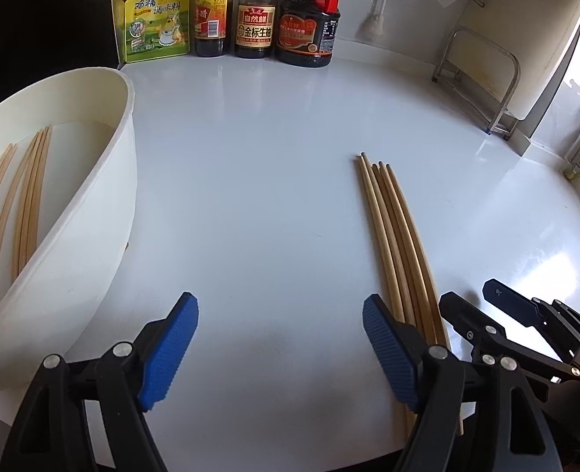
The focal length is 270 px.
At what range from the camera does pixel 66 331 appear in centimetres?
9.4

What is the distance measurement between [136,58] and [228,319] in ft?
1.59

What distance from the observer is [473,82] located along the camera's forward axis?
0.43 metres

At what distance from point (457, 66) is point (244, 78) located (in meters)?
0.46

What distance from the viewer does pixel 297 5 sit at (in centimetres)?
30.0

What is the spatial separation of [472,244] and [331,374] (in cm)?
17.8

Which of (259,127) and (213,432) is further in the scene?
(259,127)

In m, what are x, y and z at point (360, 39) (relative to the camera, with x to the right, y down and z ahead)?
(0.148, -0.397, 0.425)

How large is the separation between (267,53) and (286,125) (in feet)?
0.76

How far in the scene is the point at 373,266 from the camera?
0.590 ft

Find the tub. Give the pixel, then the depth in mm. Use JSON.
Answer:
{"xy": [75, 213], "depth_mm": 77}

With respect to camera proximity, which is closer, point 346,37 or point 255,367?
point 255,367

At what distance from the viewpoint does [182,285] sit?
0.15 meters

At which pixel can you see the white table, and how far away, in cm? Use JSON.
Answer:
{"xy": [263, 143], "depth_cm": 23.9}

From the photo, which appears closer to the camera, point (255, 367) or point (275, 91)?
point (255, 367)

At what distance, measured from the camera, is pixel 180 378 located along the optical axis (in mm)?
121

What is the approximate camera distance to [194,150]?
222 millimetres

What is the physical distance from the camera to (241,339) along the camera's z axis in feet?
0.46

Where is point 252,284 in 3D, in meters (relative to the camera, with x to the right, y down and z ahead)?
(-0.022, 0.029, 0.160)
